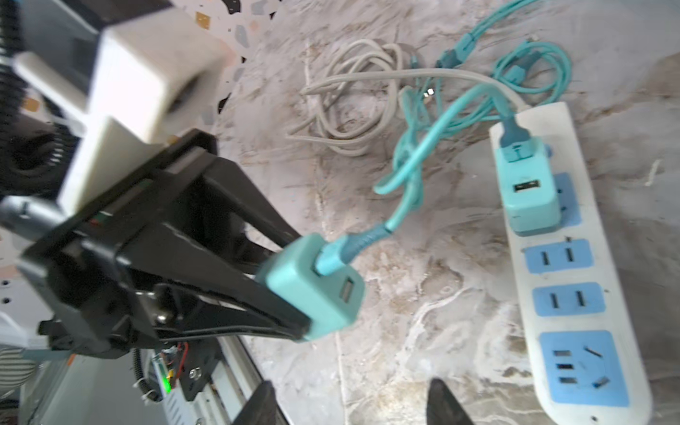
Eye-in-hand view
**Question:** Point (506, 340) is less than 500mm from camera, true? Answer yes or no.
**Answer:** yes

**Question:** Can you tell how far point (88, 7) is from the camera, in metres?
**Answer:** Point (88, 7) sits about 0.088m away.

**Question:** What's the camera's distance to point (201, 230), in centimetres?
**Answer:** Roughly 18.3cm.

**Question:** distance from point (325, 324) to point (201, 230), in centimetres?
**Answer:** The distance is about 8.7cm.

